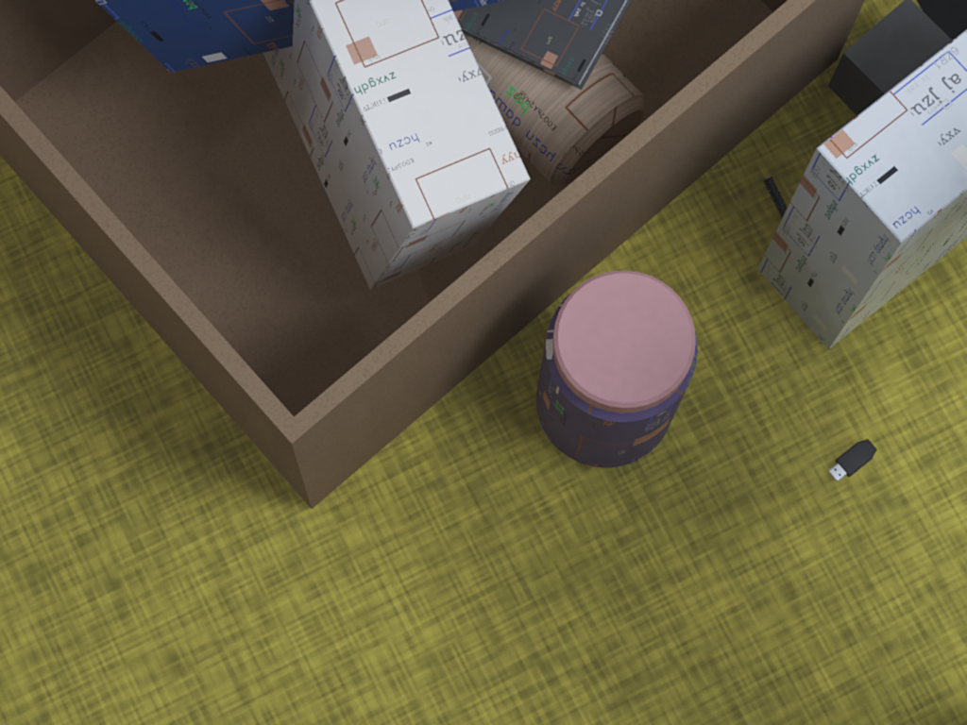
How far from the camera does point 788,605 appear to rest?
3.923 ft

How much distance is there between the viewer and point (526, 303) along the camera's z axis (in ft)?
3.875

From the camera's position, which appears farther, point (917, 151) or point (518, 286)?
point (518, 286)

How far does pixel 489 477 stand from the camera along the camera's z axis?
1210 mm

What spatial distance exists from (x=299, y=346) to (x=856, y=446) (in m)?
0.313

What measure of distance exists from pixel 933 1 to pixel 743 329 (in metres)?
1.173

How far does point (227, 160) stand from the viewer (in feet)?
4.098

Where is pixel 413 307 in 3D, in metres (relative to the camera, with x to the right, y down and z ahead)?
(-0.039, -0.031, 1.230)

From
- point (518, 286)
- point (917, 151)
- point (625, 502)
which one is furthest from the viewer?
point (625, 502)

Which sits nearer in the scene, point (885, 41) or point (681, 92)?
point (681, 92)

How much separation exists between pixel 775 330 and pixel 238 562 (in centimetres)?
32.5

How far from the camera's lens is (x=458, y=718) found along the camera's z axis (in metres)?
1.177

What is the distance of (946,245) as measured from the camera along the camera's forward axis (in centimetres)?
120.9

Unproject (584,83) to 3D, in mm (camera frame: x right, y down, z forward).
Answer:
(54, -149, 1177)

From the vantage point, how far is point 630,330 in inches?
42.79

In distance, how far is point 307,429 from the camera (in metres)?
1.041

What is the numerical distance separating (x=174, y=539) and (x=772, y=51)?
413mm
